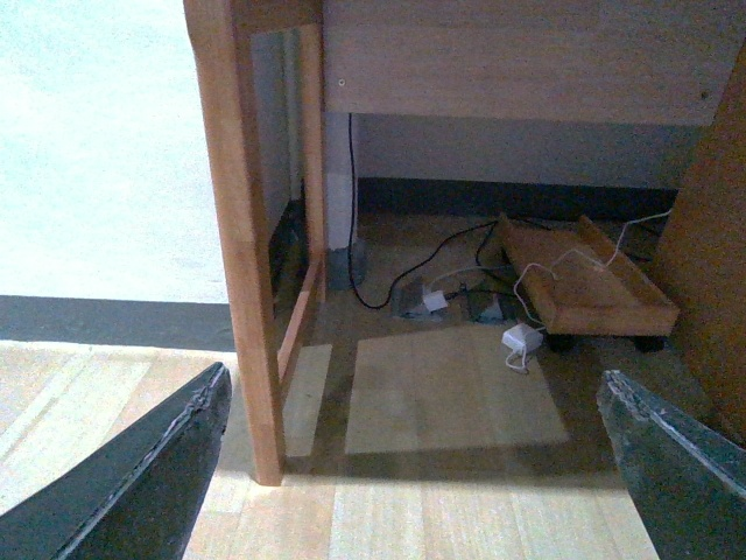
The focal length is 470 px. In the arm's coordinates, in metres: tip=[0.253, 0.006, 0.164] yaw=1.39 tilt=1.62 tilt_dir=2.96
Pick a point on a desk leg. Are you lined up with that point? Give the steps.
Desk leg: at (239, 233)
Where the gripper would land if it went straight down: below the image
Offset right in the image ≈ -0.132 m
Offset up in the image ≈ 0.335 m
Image right, in the arm's axes = (cos(yaw), sin(yaw)) = (cos(1.39), sin(1.39)) = (0.180, 0.984)
Image up, in the arm's axes = (-sin(yaw), cos(yaw)) = (-0.984, 0.180)
Move = offset right × image right + offset up × image up = -0.132 × (0.180, 0.984) + 0.335 × (-0.984, 0.180) = (-0.353, -0.070) m
Target = tip + move = (0.253, 0.006) + (-0.353, -0.070) = (-0.100, -0.064) m
Distance to move = √((-0.353)² + (-0.070)²) = 0.360 m
Lined up (within 0.02 m)? 0.360 ≥ 0.02, so no
